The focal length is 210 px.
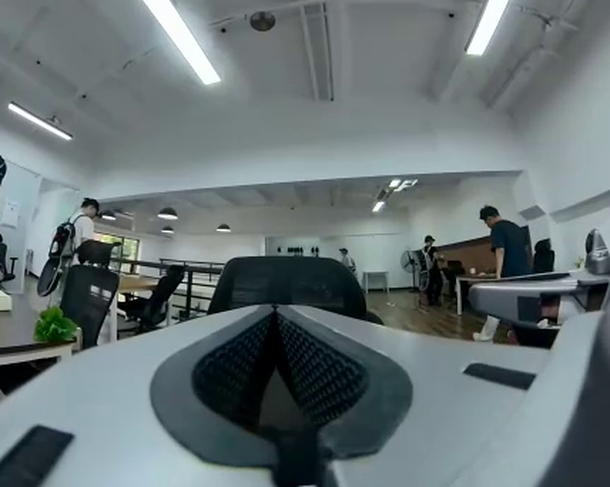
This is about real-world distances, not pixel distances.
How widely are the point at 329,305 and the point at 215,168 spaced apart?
2889 millimetres

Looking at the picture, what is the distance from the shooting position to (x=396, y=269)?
5383 mm

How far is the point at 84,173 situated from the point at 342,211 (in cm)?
605.9

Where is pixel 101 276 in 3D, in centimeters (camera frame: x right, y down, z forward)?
(-110.9, 24.4, 91.2)

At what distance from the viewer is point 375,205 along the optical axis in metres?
5.112

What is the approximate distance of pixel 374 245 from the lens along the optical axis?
5.382m

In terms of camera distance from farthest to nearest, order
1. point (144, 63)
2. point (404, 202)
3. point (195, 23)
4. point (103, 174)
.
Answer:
1. point (404, 202)
2. point (103, 174)
3. point (144, 63)
4. point (195, 23)

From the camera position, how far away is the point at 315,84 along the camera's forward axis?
7.524 feet

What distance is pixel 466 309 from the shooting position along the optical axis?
3721 mm

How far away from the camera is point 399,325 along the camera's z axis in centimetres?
346.5

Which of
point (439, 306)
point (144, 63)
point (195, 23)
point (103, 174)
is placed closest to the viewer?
point (195, 23)

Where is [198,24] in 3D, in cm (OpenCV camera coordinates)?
(-112.7, -236.5, 141.3)

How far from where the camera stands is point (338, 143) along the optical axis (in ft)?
8.446

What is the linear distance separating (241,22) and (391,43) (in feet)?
5.621

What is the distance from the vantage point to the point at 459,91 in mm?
2246

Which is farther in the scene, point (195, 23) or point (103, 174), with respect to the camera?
point (103, 174)

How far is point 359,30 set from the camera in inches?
62.20

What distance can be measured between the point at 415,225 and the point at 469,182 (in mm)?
1858

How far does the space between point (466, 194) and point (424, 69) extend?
100.13 inches

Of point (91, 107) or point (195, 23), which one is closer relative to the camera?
point (195, 23)

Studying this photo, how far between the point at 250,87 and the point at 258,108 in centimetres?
36.2

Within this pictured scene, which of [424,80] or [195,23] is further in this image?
[424,80]

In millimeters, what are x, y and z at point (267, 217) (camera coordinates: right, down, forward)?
(-914, -629, 5128)
